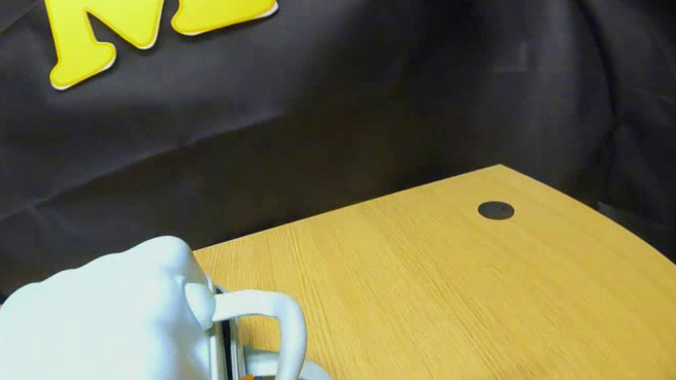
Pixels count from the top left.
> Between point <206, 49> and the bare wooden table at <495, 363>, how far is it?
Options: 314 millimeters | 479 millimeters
479 millimeters
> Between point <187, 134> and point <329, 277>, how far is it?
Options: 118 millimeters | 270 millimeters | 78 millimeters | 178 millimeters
270 millimeters
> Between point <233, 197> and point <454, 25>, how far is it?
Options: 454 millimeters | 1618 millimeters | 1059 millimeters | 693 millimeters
454 millimeters
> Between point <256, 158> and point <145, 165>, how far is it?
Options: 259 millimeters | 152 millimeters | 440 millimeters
152 millimeters
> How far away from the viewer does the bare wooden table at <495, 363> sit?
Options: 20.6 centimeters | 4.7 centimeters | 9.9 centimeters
20.6 centimeters
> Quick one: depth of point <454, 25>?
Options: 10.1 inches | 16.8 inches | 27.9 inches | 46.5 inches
16.8 inches
